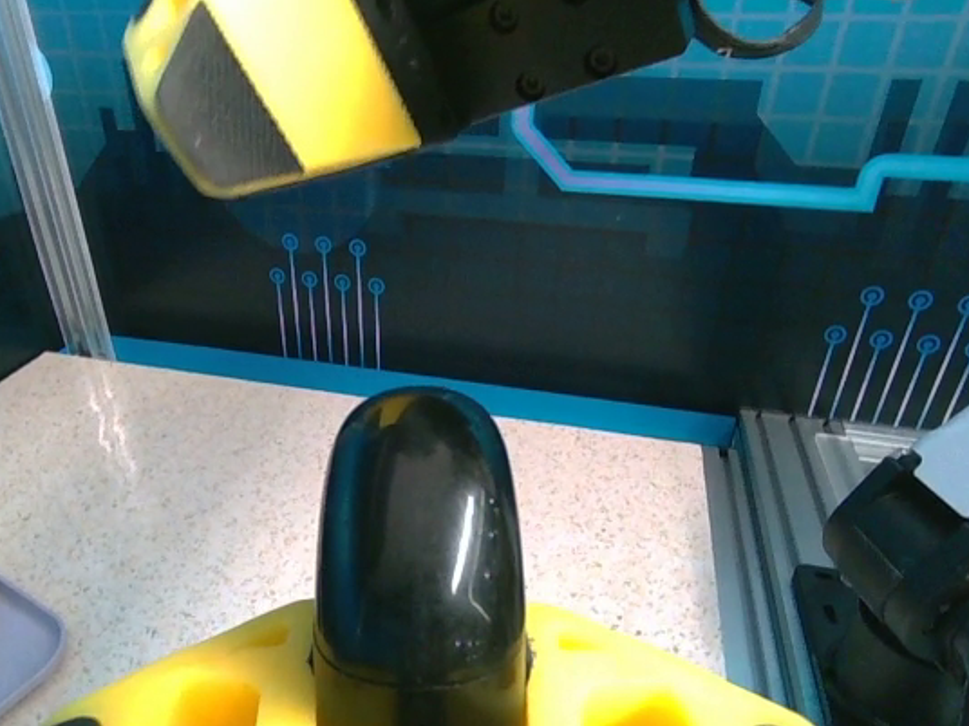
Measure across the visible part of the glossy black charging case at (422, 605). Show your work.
Real size ≈ 1.9 cm
Endpoints: (315, 605), (525, 605)
Size in the image = 525 − 315 = 210 px
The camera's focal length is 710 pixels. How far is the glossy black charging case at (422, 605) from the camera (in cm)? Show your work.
Distance from the camera = focal length × real size ÷ size in the image = 710 × 1.9 ÷ 210 = 6.4 cm
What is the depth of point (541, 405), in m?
0.702
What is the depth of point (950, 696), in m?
0.358
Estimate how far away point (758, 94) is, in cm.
54.1
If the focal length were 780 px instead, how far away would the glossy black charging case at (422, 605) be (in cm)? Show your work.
Distance from the camera = focal length × real size ÷ size in the image = 780 × 1.9 ÷ 210 = 7.1 cm
